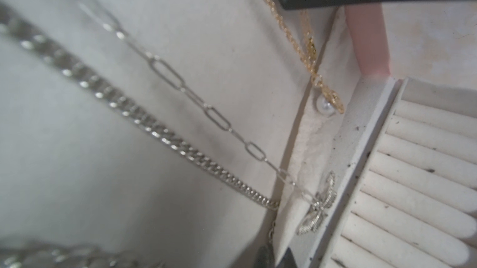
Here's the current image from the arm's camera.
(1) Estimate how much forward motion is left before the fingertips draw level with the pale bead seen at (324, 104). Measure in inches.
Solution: Approximately 1.9 inches.
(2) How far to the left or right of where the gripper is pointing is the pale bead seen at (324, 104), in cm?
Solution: Something like 3.2 centimetres to the right.
